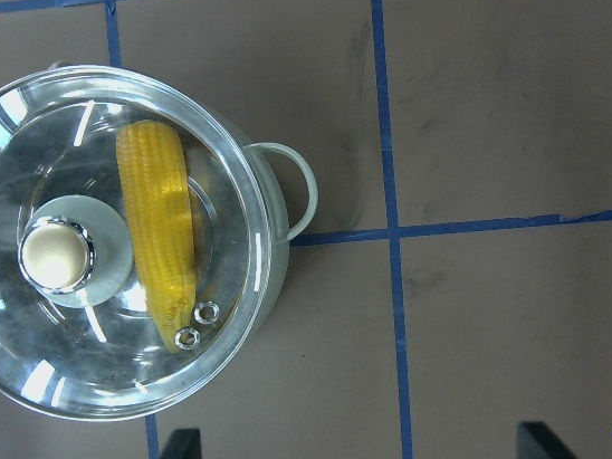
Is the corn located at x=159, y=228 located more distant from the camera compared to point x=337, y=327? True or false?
False
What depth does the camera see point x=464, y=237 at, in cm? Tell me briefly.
About 47.5 cm.
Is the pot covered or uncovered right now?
The pot is covered by a clear lid.
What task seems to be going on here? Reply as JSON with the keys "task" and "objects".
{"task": "handling a covered pot with corn, possibly putting the lid on or taking it off", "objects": ["pot", "clear lid", "corn"]}
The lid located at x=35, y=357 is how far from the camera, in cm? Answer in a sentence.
I'd estimate 38.0 cm.
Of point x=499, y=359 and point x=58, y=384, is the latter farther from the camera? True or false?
False
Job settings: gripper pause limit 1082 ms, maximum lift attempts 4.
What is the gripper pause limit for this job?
The gripper pause limit is 1082 ms.
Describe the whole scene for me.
A metal pot with a clear lid sits at the left on a grey-brown surface marked with blue lines. A yellow ear of corn can be seen through the lid, which has a round knob in the middle. The rest of the surface is empty, and dark tips, likely the gripper's, show at the bottom edge.
